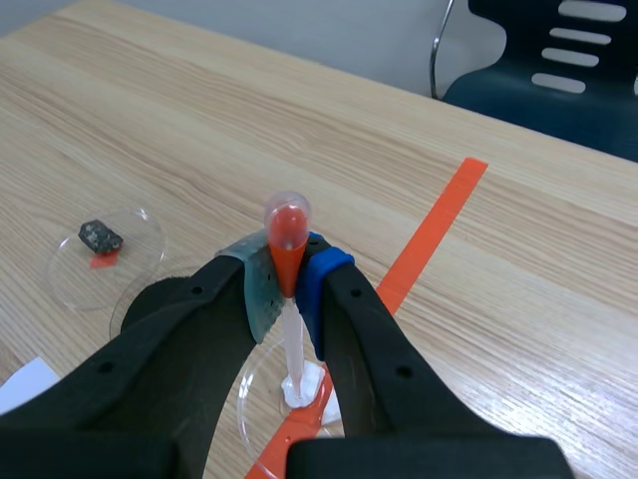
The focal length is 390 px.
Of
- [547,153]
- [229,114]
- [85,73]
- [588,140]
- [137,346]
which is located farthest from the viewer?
[588,140]

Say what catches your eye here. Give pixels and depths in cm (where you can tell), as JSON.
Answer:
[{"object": "dropper", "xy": [286, 234], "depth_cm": 9.7}, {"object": "clear dish", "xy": [248, 400]}, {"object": "white mineral", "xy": [305, 387]}]

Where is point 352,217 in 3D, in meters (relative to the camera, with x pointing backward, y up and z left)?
(-0.311, 0.016, -0.021)

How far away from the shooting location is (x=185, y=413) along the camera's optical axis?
7.6cm

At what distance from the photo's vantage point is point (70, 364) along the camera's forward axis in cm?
25.5

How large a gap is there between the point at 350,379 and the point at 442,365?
0.590 ft

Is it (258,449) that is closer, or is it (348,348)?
(348,348)

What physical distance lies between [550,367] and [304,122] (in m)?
0.293

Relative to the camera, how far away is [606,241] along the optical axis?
0.915 feet

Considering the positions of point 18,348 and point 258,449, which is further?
point 18,348

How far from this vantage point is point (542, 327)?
246mm

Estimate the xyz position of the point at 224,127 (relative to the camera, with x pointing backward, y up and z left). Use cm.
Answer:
(-39.3, 11.2, 10.1)

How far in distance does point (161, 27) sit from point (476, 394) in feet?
1.917

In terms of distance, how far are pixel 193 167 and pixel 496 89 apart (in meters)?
0.746

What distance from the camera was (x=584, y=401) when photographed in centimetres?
21.9

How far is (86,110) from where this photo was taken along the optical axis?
16.97 inches

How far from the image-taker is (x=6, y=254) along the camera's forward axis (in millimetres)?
316

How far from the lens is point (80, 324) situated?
273mm
